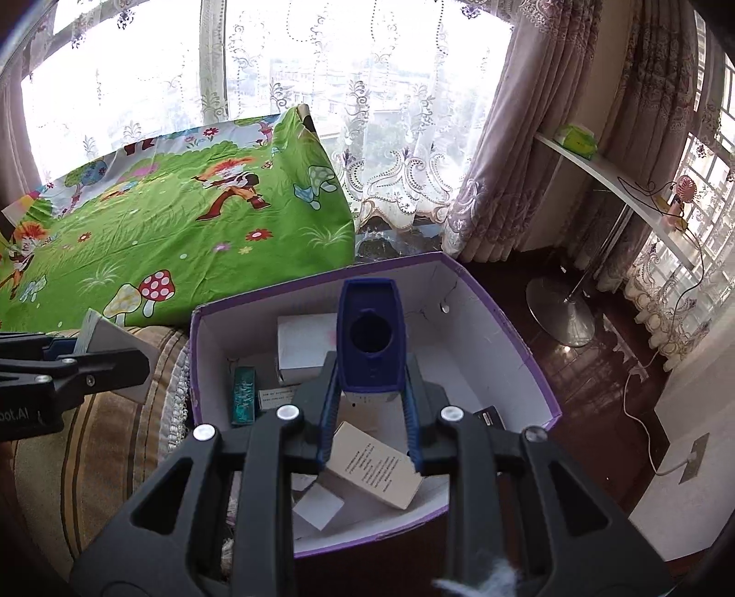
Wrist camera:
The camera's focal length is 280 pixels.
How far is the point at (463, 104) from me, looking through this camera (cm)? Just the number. 79.3
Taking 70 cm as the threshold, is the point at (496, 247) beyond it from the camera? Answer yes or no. yes
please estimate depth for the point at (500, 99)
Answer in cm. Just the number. 70.6
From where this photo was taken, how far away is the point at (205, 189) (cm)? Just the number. 43.2
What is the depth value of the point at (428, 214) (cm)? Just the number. 119.7
